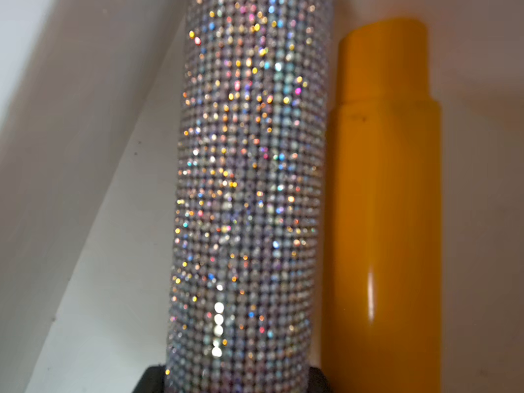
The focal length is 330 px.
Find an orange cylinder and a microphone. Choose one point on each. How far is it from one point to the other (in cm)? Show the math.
Orange cylinder: pixel (382, 217), depth ~ 8.3 cm
Microphone: pixel (249, 167), depth ~ 6.7 cm
Gap across the image ~ 3.6 cm
Depth gap = 8.3 - 6.7 = 1.6 cm
Distance = sqrt(gap across the image**2 + depth gap**2) = sqrt(3.6**2 + 1.6**2) = 3.9 cm
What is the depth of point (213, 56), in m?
0.068
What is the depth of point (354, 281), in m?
0.083
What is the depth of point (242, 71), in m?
0.067
